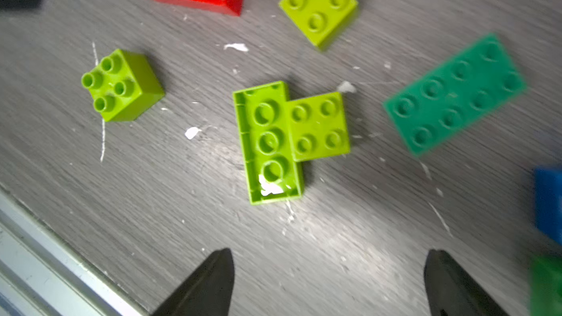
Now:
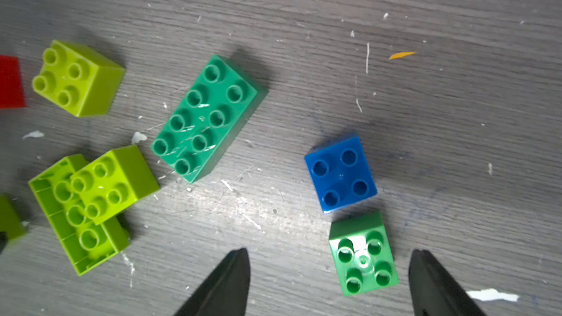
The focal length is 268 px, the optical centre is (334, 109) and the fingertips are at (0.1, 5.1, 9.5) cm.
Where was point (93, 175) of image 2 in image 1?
[315, 110]
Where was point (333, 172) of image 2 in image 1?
out of view
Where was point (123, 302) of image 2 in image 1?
[270, 247]
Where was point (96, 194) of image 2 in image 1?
[309, 130]
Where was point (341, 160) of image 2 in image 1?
out of view
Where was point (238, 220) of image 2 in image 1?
[426, 211]
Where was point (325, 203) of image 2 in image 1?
out of view
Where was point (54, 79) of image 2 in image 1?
[307, 0]
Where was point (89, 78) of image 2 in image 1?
[343, 11]
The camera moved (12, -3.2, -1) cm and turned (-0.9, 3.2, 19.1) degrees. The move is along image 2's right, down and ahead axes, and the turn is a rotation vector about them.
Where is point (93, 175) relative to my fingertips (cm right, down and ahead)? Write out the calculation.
Same point in image 1: (315, 110)
Lens distortion: small
Without the rotation = (315, 110) rotated by (0.9, -3.2, -19.1) degrees = (301, 115)
Parallax in x = 301 − 93 = 208 px
Pixels from centre = 301 − 334 = -33 px
Depth = (focal length × move right − pixels from centre × move ahead) / parallax = (268 × 12 − (-33) × (-1)) / 208 = (3216 − 33) / 208 = 3183 / 208 = 15.3 cm
Right of the camera ≈ -13.7 cm
Down from the camera ≈ 3.5 cm
From the fingertips = (right, down, depth) − fingertips = (-13.7, 3.5, 15.3) − (0.1, 5.1, 9.5) = (-13.8, -1.6, 5.8) cm
Between the fingers? no
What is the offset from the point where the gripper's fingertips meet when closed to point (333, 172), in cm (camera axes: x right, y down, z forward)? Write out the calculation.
Same point in image 1: out of view, so can't triangulate
Estimated depth ≈ 14.2 cm
Right of the camera ≈ 0.0 cm
Down from the camera ≈ 3.1 cm
From the fingertips = (right, down, depth) − fingertips = (0.0, 3.1, 14.2) − (0.1, 5.1, 9.5) = (-0.1, -2.0, 4.7) cm
Between the fingers? no
